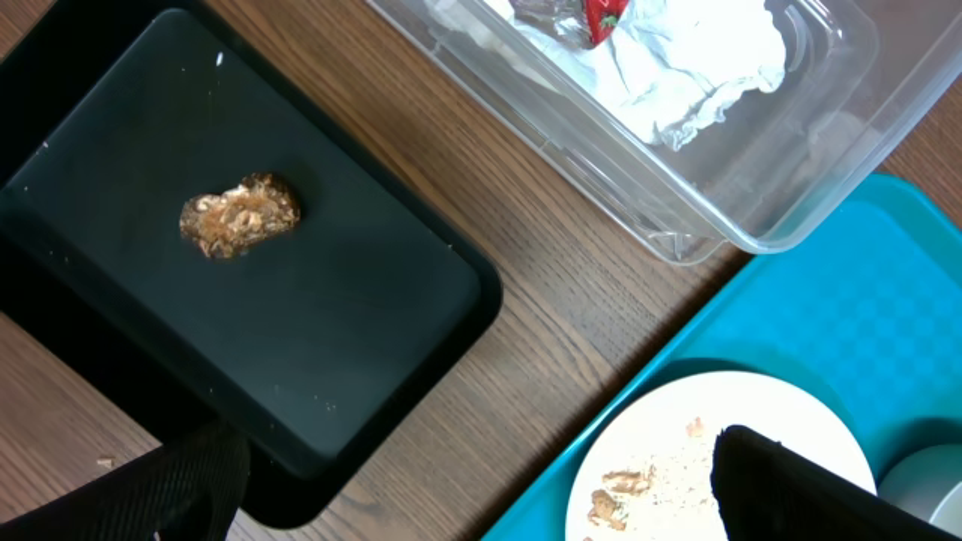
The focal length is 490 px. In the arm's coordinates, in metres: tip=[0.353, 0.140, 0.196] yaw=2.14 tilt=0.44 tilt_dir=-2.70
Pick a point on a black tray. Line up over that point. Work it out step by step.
Black tray: pixel (298, 338)
Going straight down, the gripper lands at: (461, 320)
Error right in the picture: about -0.098 m
Error up in the picture: about -0.012 m
Picture right, in the arm's axes = (cos(yaw), sin(yaw)) = (cos(2.14), sin(2.14)) = (-0.539, 0.842)
Picture up, in the arm's axes = (-sin(yaw), cos(yaw)) = (-0.842, -0.539)
Move = error right * picture right + error up * picture up = -0.098 * (-0.539, 0.842) + (-0.012) * (-0.842, -0.539) = (0.063, -0.076) m
Goal = tip + move = (0.353, 0.140) + (0.063, -0.076) = (0.416, 0.064) m
Distance to move = sqrt(0.063^2 + (-0.076)^2) = 0.099 m
Lined up already (within 0.02 m)? 0.099 >= 0.02, so no
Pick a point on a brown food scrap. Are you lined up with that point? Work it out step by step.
Brown food scrap: pixel (232, 220)
Going straight down, the gripper lands at: (461, 320)
Error right in the picture: about -0.129 m
Error up in the picture: about 0.058 m
Picture right, in the arm's axes = (cos(yaw), sin(yaw)) = (cos(2.14), sin(2.14)) = (-0.539, 0.842)
Picture up, in the arm's axes = (-sin(yaw), cos(yaw)) = (-0.842, -0.539)
Move = error right * picture right + error up * picture up = -0.129 * (-0.539, 0.842) + 0.058 * (-0.842, -0.539) = (0.021, -0.140) m
Goal = tip + move = (0.353, 0.140) + (0.021, -0.140) = (0.374, 0.000) m
Distance to move = sqrt(0.021^2 + (-0.140)^2) = 0.142 m
Lined up (within 0.02 m)? 0.142 >= 0.02, so no
